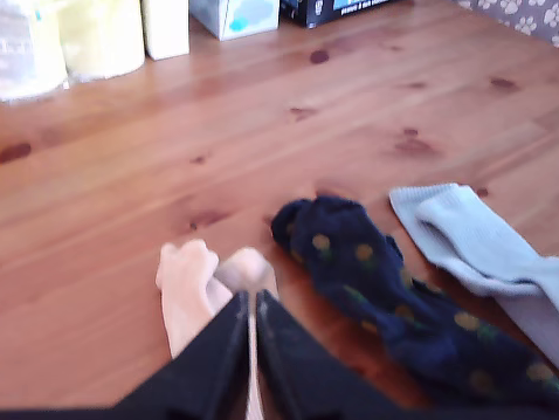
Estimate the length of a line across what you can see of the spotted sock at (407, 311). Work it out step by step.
True size ≈ 21.3 cm
Edges: (284, 206), (513, 401)
Apparent size = √((513 − 284)² + (401 − 206)²) = 301 px
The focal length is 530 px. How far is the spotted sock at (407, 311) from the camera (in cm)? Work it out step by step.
Distance from the camera = focal length × true size ÷ apparent size = 530 × 21.3 ÷ 301 = 37.5 cm
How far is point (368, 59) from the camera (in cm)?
71.5
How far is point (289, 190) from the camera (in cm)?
50.9
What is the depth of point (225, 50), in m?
0.729
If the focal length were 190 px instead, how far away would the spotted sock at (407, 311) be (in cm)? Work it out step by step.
Distance from the camera = focal length × true size ÷ apparent size = 190 × 21.3 ÷ 301 = 13.4 cm
